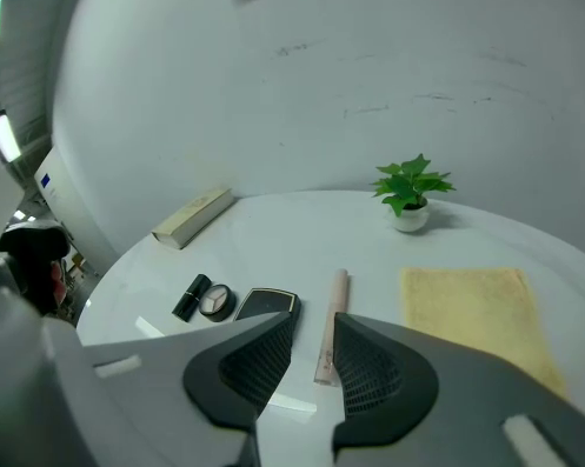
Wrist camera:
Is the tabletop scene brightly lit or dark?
The tabletop is brightly lit, with a pale, even light.
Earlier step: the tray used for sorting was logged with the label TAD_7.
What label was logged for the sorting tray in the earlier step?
The sorting tray was logged with the label TAD_7.
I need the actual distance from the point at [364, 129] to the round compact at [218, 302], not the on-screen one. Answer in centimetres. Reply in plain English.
Estimated: 39.9 cm.
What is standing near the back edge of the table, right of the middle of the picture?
It is a small green leafy plant in a white pot.
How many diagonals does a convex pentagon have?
A convex pentagon has five diagonals.
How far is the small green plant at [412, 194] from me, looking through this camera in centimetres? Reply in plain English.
About 18.9 cm from the camera.
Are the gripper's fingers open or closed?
Open, with a gap between them.
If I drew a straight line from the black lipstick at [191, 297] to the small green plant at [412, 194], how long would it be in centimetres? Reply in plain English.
approx 33.5 cm
